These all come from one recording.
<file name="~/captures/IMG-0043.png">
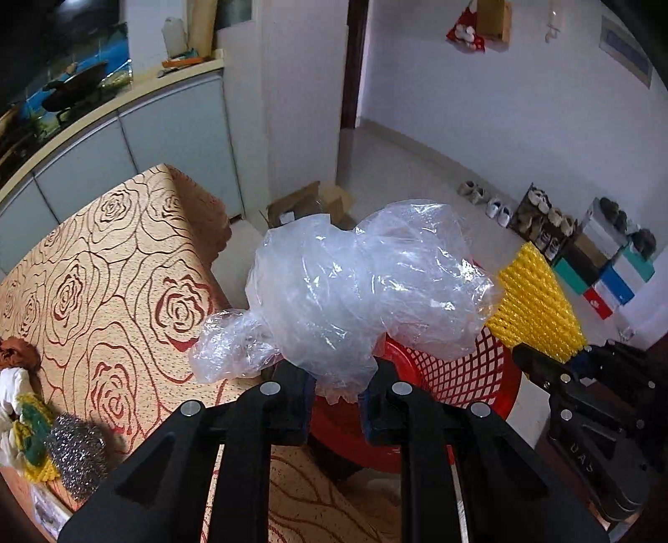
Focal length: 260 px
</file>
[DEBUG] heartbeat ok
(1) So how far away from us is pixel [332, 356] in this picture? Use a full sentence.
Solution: From the viewpoint of this photo, pixel [332, 356] is 89 millimetres away.
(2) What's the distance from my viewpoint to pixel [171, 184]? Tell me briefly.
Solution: The camera is separated from pixel [171, 184] by 272 millimetres.
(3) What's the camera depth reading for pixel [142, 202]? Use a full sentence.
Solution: Judging by eye, pixel [142, 202] is 246 millimetres from the camera.
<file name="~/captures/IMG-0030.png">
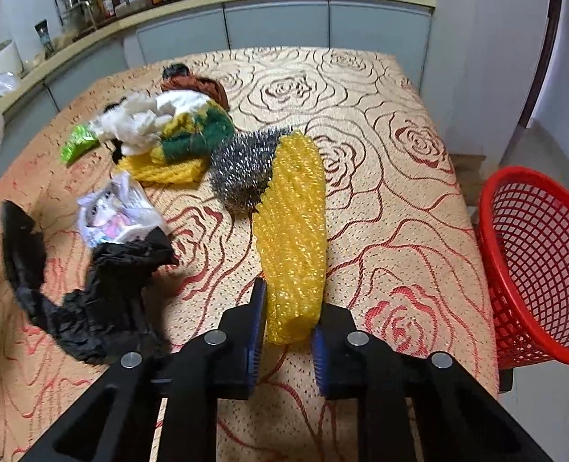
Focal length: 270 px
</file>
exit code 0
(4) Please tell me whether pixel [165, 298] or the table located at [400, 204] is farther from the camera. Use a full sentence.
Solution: Of pixel [165, 298] and the table located at [400, 204], the more distant from the viewpoint is the table located at [400, 204].
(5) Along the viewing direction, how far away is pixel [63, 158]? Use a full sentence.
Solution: Judging by eye, pixel [63, 158] is 245 millimetres from the camera.
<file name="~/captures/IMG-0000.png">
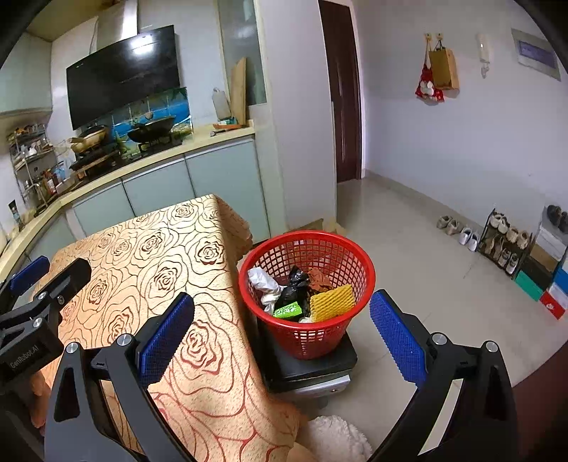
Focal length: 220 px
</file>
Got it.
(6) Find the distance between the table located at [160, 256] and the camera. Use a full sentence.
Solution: Seen from the camera, the table located at [160, 256] lies at a depth of 384 millimetres.
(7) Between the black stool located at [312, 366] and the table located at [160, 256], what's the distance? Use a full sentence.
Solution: The 3D distance between the black stool located at [312, 366] and the table located at [160, 256] comes to 367 millimetres.
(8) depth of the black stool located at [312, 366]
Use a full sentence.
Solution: In this image, the depth of the black stool located at [312, 366] is roughly 361 millimetres.
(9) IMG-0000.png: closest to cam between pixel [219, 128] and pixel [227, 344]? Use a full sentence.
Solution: Looking at pixel [219, 128] and pixel [227, 344], the camera sits closer to pixel [227, 344].
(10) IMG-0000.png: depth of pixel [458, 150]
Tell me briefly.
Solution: Pixel [458, 150] sits 1192 millimetres from the camera.
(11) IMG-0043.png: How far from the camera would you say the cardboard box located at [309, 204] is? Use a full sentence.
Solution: The cardboard box located at [309, 204] appears at a camera distance of 958 millimetres.
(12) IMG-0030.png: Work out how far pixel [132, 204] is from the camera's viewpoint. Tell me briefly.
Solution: From the lens, pixel [132, 204] is about 157 millimetres away.
